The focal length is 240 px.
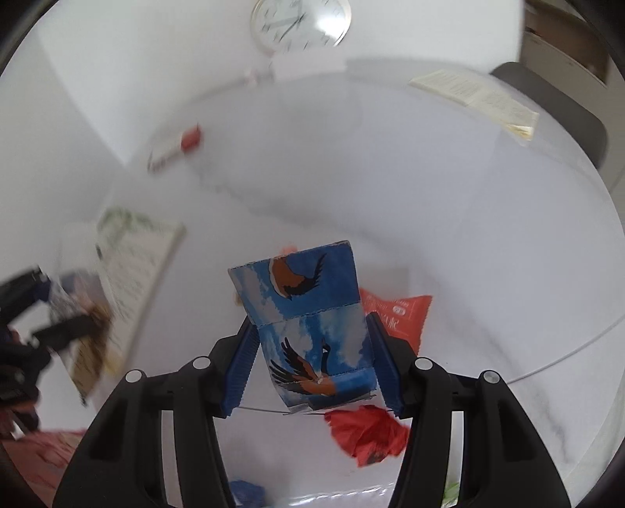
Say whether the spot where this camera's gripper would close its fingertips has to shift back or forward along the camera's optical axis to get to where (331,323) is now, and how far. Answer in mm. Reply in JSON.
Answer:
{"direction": "back", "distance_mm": 28}

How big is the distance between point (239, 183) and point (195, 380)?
32.4cm

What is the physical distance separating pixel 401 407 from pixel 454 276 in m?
0.202

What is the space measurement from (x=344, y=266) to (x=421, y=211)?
20.6cm

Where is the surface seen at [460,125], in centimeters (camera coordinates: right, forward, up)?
(26.6, 32.3, 23.7)

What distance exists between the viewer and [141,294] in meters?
0.275

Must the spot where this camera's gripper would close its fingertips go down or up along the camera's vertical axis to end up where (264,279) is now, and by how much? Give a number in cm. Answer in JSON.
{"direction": "up", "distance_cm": 2.8}

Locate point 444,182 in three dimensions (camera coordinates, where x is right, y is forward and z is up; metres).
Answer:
(0.175, 0.273, 0.100)

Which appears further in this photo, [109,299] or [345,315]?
[109,299]

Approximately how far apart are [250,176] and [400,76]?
456 mm

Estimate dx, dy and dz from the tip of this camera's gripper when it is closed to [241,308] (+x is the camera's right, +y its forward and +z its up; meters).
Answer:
(-0.077, 0.119, -0.018)

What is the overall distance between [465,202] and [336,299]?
25.3 centimetres

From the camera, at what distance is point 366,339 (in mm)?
99

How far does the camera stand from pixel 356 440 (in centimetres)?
13.9

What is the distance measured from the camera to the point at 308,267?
9.9 centimetres

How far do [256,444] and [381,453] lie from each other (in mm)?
122

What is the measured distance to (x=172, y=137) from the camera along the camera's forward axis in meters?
0.457

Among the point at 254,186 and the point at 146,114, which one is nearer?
the point at 254,186

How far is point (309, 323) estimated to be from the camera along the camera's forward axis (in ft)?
0.334

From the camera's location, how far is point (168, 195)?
0.374 metres

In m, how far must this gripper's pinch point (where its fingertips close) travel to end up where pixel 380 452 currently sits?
0.118

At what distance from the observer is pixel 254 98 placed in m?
0.492

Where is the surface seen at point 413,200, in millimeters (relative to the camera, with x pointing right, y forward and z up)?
(123, 269, 69)

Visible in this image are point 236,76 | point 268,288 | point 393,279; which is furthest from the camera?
point 236,76

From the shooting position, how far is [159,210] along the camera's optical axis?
1.181ft

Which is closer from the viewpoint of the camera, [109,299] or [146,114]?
[109,299]

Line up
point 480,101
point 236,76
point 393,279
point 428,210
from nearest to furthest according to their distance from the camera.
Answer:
point 393,279
point 428,210
point 480,101
point 236,76
